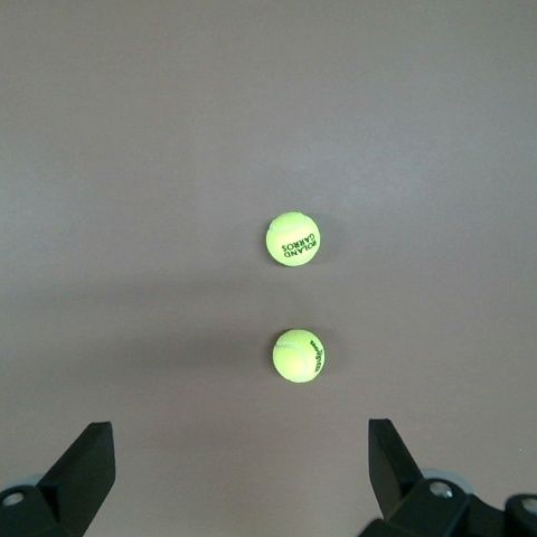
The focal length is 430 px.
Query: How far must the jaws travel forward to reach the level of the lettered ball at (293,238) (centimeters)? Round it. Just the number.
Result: 37
